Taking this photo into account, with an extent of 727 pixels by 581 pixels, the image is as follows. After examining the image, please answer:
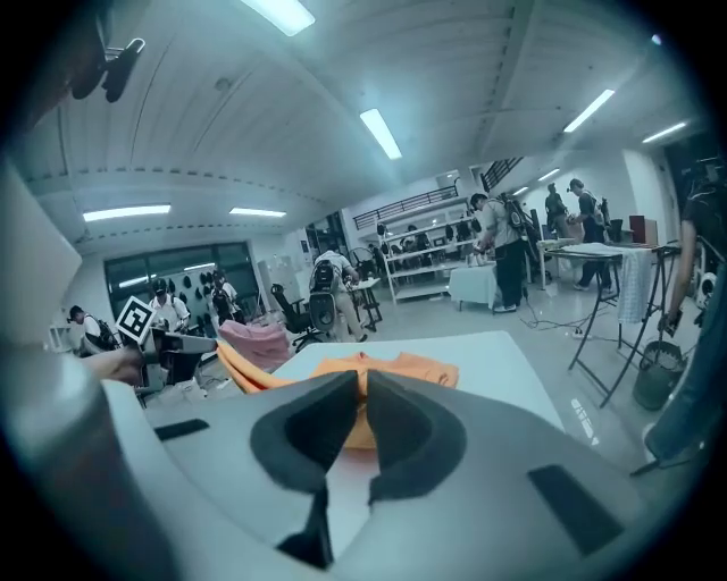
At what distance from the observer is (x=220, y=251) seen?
3685 mm

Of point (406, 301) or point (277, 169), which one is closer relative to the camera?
point (277, 169)

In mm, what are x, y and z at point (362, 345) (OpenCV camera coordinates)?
(5, 226, 660)

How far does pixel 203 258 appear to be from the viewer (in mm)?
3282

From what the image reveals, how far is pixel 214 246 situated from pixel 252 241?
105.3 centimetres

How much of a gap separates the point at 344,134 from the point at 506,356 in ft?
9.196

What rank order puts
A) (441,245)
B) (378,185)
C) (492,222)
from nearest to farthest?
(492,222)
(441,245)
(378,185)

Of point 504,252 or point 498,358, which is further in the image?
point 504,252

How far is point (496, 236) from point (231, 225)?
17.338 feet

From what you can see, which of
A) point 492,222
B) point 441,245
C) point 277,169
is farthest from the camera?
point 441,245

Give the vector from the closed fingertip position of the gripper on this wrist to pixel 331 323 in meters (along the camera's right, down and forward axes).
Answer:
(-0.338, 0.347, 1.792)

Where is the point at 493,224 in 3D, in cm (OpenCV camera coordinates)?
(156.0, -76.5, 166.5)

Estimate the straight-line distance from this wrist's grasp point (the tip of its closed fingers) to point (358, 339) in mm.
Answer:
2372

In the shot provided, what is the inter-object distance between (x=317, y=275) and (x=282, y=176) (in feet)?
6.496

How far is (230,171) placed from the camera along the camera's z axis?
5.902ft

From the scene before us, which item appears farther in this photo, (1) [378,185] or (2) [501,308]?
(1) [378,185]

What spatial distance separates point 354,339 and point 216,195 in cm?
332.3

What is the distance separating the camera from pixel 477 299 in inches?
81.86

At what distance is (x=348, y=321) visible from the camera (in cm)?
231.2

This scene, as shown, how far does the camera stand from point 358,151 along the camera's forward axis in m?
2.332

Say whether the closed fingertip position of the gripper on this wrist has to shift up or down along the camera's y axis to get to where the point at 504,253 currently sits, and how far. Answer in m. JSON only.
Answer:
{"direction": "up", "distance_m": 0.479}

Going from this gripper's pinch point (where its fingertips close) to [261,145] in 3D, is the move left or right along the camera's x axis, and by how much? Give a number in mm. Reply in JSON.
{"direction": "left", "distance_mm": 1246}

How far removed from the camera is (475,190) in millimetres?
2921

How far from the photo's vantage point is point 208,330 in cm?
310.8

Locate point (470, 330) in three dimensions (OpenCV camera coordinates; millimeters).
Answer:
(1327, 513, 1850)

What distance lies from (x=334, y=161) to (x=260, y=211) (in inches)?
63.03

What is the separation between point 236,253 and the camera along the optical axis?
4052 mm
